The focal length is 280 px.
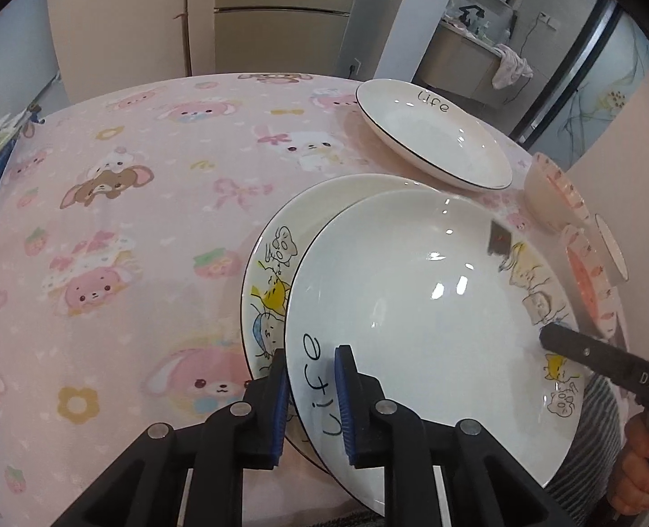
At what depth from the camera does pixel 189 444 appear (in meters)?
0.059

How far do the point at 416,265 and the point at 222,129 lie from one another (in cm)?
21.1

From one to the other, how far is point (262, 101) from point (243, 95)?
0.026 m

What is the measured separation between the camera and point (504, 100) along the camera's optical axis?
1372mm

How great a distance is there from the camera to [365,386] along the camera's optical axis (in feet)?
0.287

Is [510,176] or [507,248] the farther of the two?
[510,176]

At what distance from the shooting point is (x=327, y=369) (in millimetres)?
118

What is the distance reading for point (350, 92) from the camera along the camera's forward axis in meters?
0.319

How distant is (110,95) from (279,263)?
0.378 meters

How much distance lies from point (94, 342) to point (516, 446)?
11.26 inches

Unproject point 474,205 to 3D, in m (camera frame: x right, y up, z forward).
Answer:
(0.110, 0.044, 0.179)

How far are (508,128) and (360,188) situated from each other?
7.297 ft

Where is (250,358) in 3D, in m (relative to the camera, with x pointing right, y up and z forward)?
(-0.032, -0.041, 0.112)

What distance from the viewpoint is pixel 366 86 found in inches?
10.77

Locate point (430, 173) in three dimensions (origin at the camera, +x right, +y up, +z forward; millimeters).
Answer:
(96, 83, 230)

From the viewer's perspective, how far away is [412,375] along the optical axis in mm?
152

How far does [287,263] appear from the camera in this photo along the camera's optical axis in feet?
0.488

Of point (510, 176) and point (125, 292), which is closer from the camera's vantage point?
point (125, 292)

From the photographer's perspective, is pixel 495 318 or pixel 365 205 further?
pixel 495 318

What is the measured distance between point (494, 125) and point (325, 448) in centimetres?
242.7

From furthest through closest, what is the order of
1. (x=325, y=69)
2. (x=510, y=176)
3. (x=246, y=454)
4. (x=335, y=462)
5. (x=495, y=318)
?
(x=325, y=69), (x=510, y=176), (x=495, y=318), (x=335, y=462), (x=246, y=454)

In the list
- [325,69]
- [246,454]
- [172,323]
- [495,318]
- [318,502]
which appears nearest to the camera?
[246,454]

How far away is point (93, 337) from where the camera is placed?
122mm
